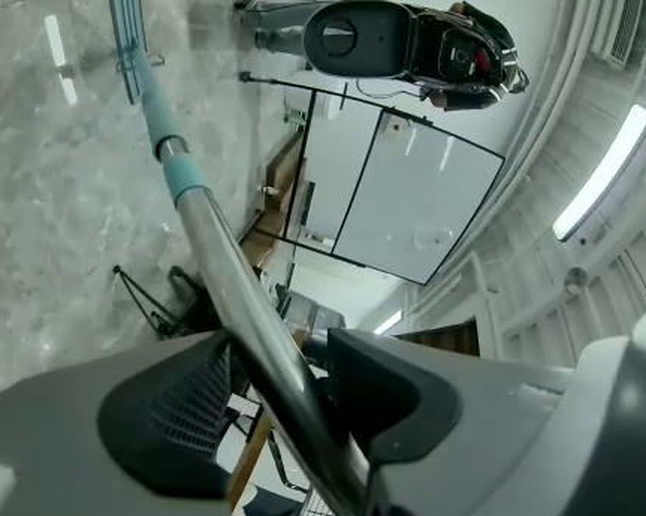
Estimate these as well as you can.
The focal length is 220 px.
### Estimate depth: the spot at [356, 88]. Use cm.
~213.4 cm

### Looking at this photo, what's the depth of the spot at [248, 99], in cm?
~117.7 cm

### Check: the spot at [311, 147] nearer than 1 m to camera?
no

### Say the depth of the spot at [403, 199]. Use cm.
~158.8 cm

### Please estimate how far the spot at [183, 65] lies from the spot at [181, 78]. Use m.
~0.055 m

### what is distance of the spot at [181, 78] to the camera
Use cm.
~59.7 cm

